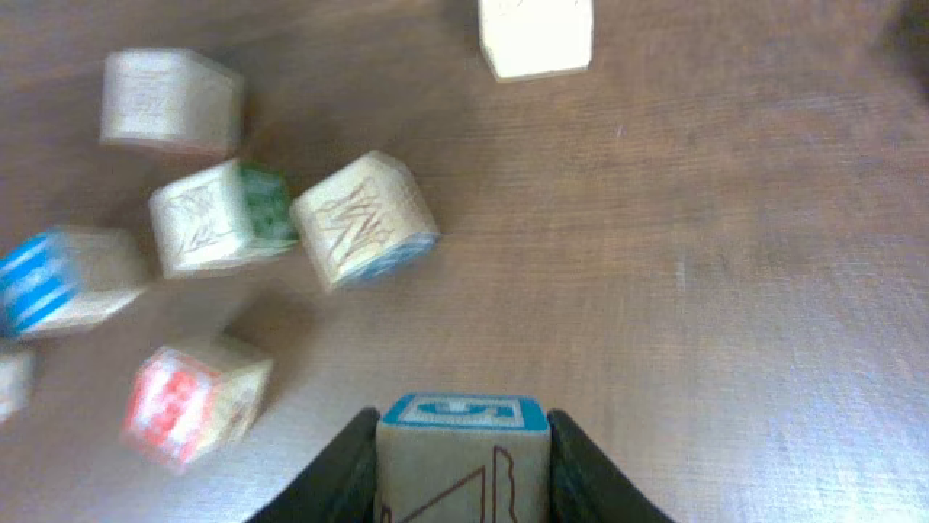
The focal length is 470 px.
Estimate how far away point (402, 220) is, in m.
0.147
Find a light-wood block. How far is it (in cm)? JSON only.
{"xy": [201, 379], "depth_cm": 16.4}
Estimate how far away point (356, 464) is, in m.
0.072
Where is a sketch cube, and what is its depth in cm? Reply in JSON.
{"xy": [537, 31], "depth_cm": 13.4}
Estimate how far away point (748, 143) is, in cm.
14.8
